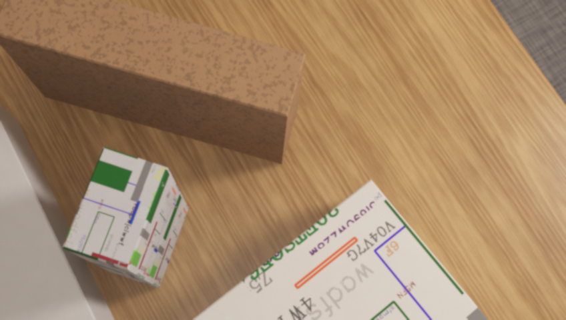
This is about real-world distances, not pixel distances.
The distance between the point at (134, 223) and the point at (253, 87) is 83 mm.
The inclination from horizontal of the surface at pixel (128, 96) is 90 degrees.
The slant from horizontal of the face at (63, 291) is 0 degrees.
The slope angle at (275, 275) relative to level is 0 degrees.
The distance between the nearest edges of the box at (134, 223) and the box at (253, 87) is 38 mm.
